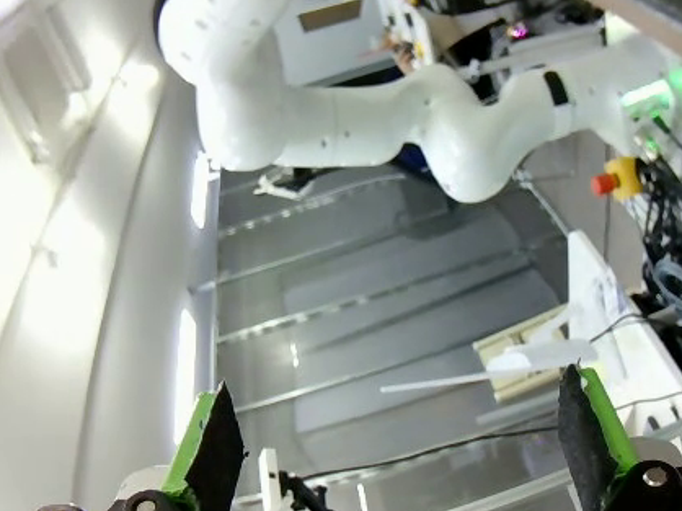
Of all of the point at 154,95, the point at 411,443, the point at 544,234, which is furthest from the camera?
the point at 154,95

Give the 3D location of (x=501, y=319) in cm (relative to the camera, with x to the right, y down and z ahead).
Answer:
(102.5, 41.2, 371.9)

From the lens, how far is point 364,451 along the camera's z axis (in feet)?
10.40

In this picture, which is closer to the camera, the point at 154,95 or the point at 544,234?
the point at 544,234

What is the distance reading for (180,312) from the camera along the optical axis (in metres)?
3.75

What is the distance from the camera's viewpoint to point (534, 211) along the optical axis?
4.28 metres

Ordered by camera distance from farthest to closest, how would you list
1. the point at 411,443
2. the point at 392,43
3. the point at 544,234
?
the point at 544,234
the point at 411,443
the point at 392,43

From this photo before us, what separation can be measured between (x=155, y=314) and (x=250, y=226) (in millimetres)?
1463

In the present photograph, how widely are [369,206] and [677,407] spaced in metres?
3.91

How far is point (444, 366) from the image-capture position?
351.5 centimetres

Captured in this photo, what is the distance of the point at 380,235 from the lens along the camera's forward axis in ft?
14.54

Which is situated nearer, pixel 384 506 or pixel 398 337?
pixel 384 506

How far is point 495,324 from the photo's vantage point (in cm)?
369.8

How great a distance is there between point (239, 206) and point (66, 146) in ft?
6.73

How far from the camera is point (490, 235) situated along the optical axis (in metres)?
4.28

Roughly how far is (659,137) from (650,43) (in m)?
0.15

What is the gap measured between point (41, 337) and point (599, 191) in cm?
214.2

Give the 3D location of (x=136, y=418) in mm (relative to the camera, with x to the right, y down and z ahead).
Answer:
(-1004, 795, 2733)

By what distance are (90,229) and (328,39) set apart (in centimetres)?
334.4

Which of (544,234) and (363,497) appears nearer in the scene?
(363,497)

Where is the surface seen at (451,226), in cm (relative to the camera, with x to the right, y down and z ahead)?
(82.0, -21.8, 441.0)

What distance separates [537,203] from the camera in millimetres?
4297

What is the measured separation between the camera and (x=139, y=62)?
4.45m
